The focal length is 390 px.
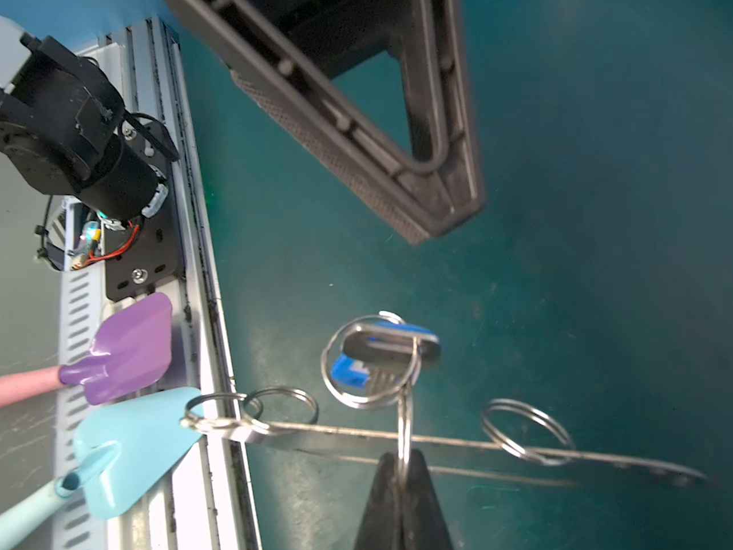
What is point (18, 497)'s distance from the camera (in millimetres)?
322

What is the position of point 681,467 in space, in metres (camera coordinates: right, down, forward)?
(0.197, 0.112, 0.233)

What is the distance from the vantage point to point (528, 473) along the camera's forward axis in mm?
254

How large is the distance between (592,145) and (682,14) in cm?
20.2

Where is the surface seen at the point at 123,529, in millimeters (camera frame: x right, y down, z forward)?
(-168, 165, 297)

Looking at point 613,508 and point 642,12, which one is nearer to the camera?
point 613,508

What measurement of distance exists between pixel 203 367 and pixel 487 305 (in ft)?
0.78

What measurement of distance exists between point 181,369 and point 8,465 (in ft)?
0.46

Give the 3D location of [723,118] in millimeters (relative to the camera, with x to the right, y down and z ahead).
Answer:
(325, -133, 317)

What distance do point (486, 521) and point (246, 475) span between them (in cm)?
16.9

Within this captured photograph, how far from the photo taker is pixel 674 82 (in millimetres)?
343

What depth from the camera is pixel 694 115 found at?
325 mm

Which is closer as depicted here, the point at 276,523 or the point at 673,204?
the point at 276,523

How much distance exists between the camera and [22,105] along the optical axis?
262 mm

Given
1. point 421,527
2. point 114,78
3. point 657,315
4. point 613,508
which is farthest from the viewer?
point 114,78

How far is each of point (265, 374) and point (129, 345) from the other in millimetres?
115

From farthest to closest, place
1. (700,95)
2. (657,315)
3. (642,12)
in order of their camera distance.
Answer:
(642,12) → (700,95) → (657,315)

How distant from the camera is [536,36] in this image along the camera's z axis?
1.319 feet

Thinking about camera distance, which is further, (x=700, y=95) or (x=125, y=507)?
(x=700, y=95)

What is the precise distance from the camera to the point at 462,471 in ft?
0.86

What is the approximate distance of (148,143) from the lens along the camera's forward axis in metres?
0.43

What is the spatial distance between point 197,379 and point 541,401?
26.9 centimetres

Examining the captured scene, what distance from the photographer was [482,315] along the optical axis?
0.983ft
